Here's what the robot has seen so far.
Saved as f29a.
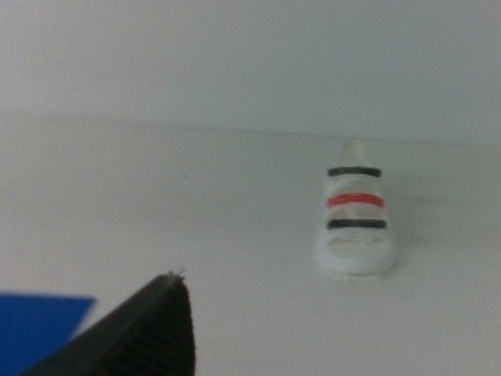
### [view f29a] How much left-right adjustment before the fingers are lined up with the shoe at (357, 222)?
Left 0.5 cm.

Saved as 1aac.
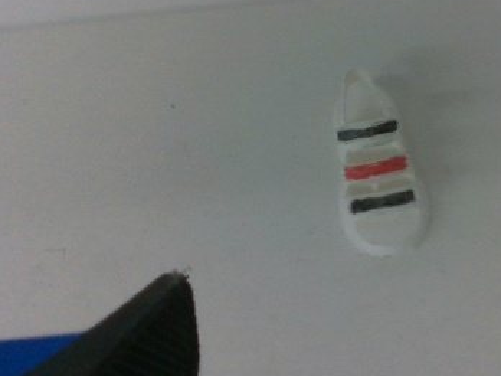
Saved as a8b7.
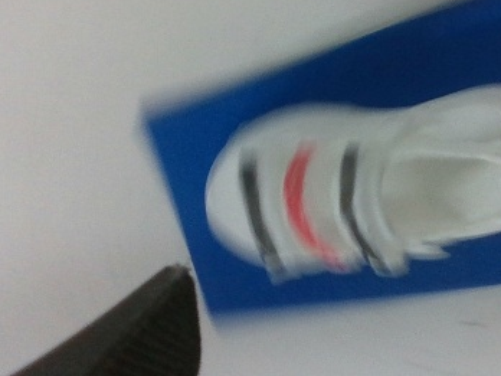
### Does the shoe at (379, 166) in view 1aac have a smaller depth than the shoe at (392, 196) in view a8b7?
No.

